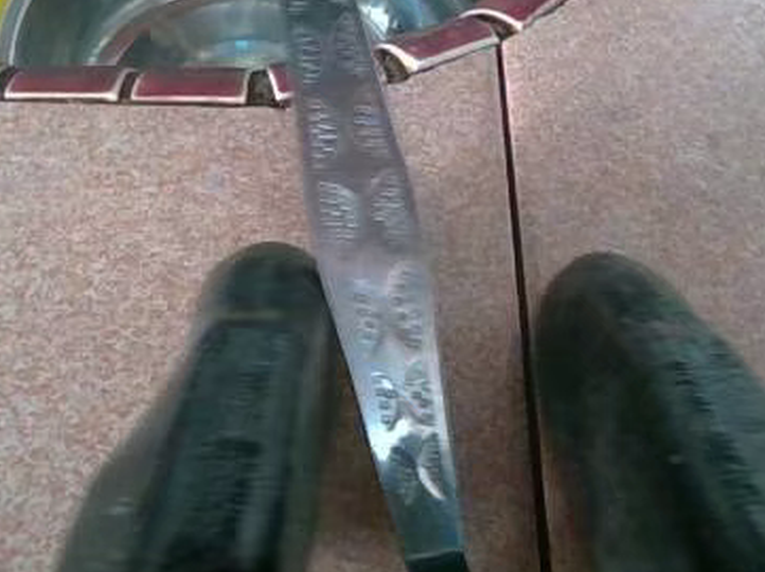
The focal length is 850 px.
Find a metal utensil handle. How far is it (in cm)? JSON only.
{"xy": [359, 195], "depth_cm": 10.0}
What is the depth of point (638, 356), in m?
0.080
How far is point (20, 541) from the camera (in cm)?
8.8
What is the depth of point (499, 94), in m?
0.129
